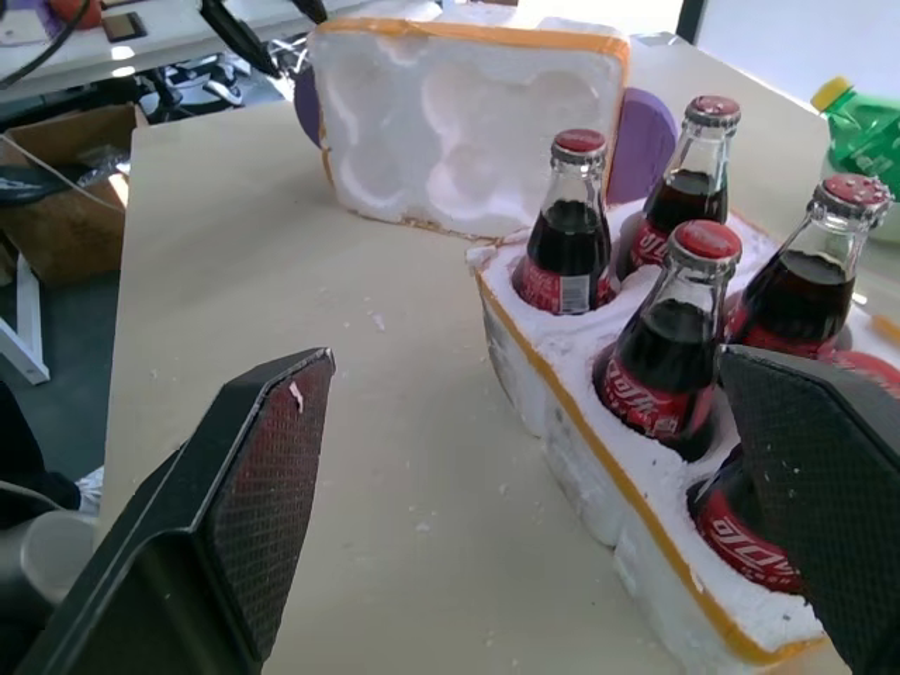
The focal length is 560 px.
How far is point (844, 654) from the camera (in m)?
0.067
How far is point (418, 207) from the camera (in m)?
0.529
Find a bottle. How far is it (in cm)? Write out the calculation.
Location: (657, 378)
Edges: (648, 434), (680, 226)
Span in pixels = sqrt((680 - 648)**2 + (434 - 226)**2) = 210 px
Actual span ~ 9.4 cm
Distance from the camera = focal length * actual span / span in pixels = 560 * 9.4 / 210 = 25.1 cm
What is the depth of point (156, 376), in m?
0.432
